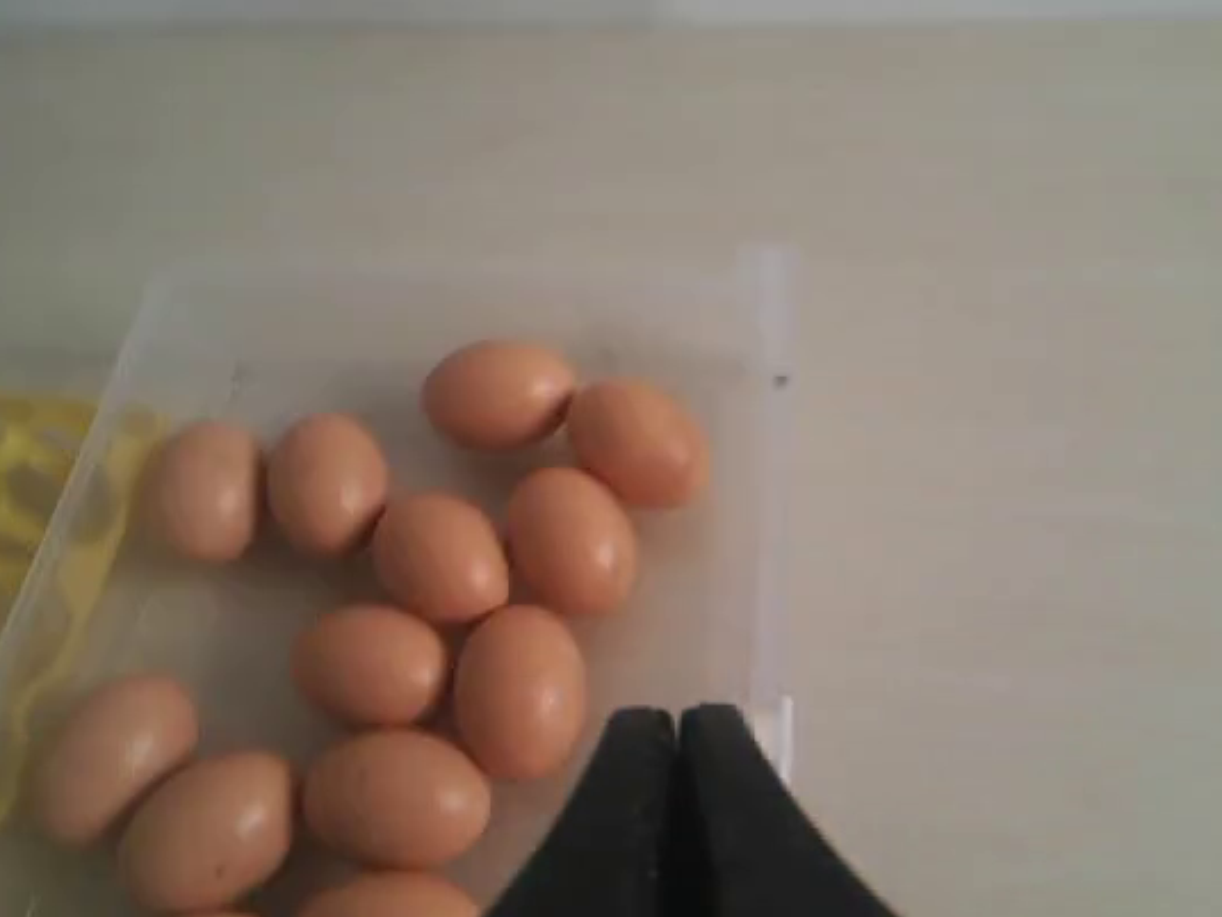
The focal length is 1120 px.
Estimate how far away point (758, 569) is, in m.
0.418
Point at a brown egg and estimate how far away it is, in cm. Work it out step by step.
Position in the image: (518, 671)
Edge pixels: (519, 607), (519, 778)
Span in pixels = 778 - 607 = 171 px
True span ≈ 5.3 cm
Depth = focal length · true span / span in pixels = 1120 · 5.3 / 171 = 34.7 cm
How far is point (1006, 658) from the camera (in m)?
0.398
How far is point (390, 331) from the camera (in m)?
0.485
